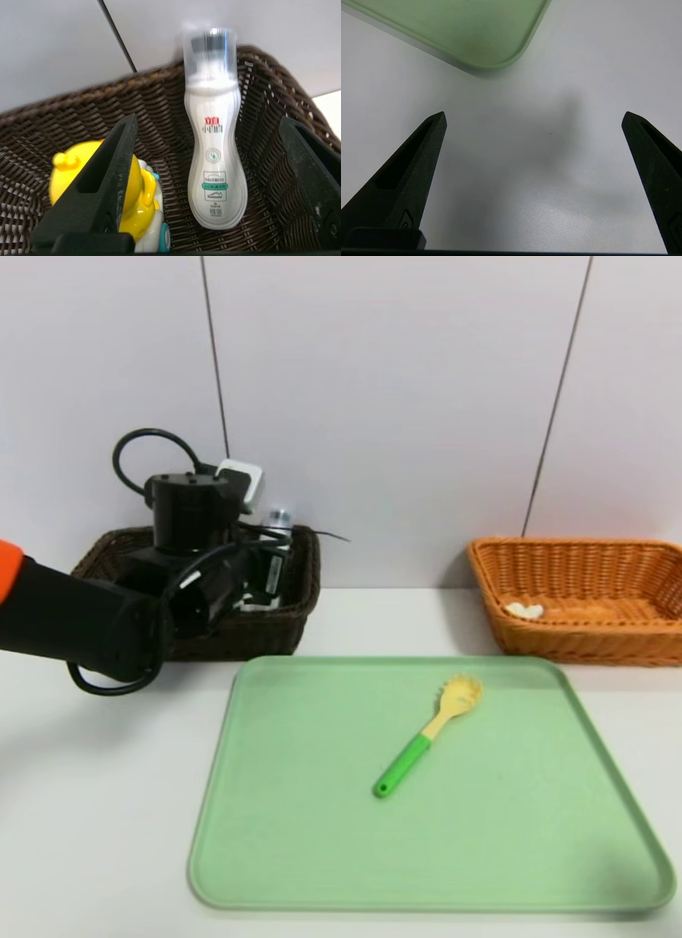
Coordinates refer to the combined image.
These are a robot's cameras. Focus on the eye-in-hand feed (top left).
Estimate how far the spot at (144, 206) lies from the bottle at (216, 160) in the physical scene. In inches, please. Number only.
2.5
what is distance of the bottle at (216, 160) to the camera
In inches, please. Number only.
6.6
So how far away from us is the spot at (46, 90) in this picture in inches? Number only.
8.3
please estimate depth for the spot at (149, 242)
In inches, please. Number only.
7.1
